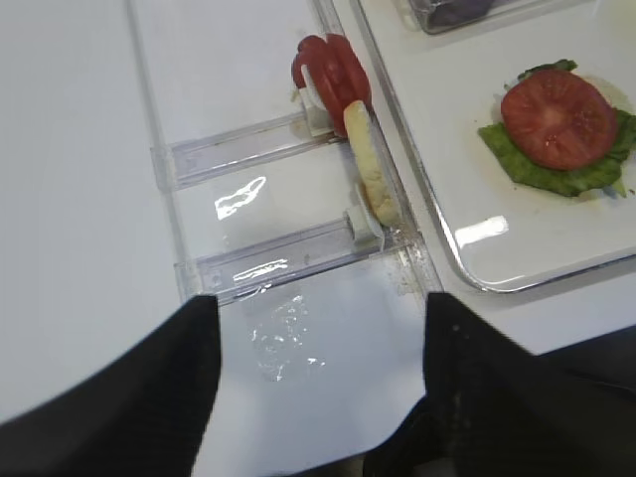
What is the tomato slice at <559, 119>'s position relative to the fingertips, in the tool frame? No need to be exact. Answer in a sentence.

It's 17 centimetres to the right, 1 centimetre up and 25 centimetres forward.

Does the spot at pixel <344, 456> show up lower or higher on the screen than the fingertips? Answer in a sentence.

In the picture, the spot at pixel <344, 456> appears lower than the fingertips.

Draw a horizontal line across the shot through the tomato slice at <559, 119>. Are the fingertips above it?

No.

